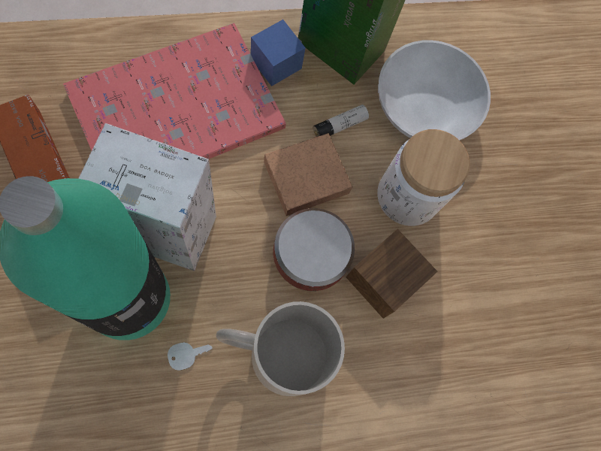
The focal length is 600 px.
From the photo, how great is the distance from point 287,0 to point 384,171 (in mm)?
1322

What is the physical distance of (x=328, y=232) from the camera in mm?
635

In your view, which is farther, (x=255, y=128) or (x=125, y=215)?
(x=255, y=128)

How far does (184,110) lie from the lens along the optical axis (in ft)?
2.24

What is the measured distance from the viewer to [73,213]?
36.4 cm

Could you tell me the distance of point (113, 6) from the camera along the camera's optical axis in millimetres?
1791

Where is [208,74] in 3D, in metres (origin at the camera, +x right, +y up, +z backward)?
(-0.107, 0.175, -0.699)

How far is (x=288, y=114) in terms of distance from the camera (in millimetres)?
709

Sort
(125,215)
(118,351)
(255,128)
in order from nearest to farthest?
1. (125,215)
2. (118,351)
3. (255,128)

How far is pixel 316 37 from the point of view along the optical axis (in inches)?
27.67

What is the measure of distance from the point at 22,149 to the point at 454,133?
0.48m

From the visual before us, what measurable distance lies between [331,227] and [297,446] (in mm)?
225

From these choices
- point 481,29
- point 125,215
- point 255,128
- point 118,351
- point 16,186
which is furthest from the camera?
point 481,29

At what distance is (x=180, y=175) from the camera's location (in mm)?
502

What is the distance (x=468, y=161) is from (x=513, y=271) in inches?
6.41

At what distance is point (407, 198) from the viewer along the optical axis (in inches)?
23.99

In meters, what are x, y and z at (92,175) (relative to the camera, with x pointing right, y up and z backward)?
(-0.171, 0.041, -0.495)

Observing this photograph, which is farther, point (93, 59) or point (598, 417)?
point (93, 59)

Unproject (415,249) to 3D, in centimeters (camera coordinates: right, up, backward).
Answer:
(11.9, -2.5, -62.3)

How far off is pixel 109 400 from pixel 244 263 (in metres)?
0.19

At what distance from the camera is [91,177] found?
19.45 inches

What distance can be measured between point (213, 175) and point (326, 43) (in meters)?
0.20

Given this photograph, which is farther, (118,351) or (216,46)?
(216,46)
